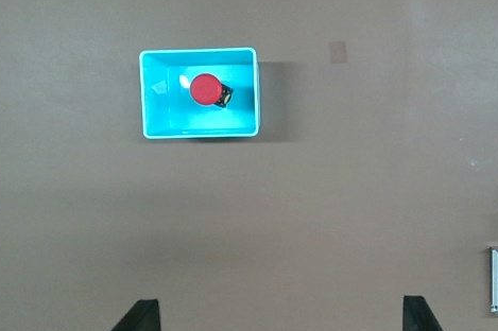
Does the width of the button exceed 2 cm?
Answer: yes
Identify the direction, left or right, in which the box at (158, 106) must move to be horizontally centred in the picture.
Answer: right
